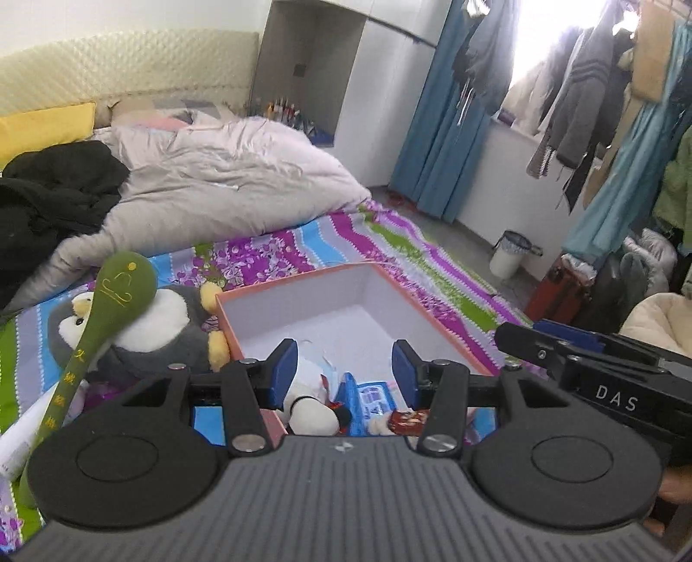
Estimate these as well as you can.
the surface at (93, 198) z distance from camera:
22.6 in
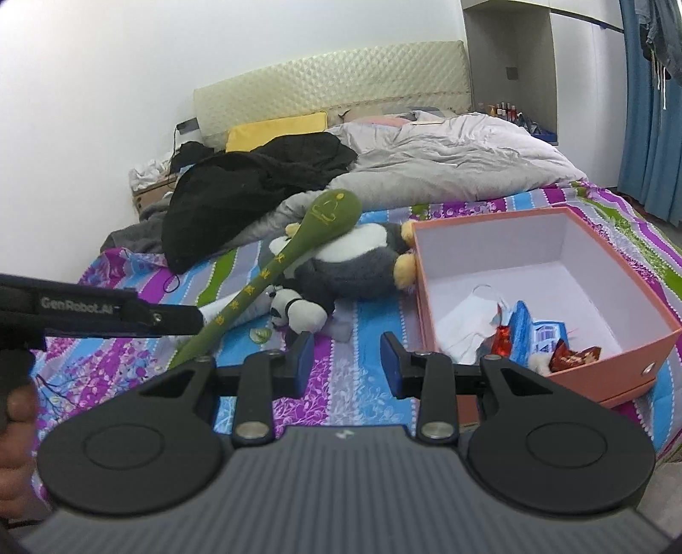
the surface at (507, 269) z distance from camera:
21.4 in
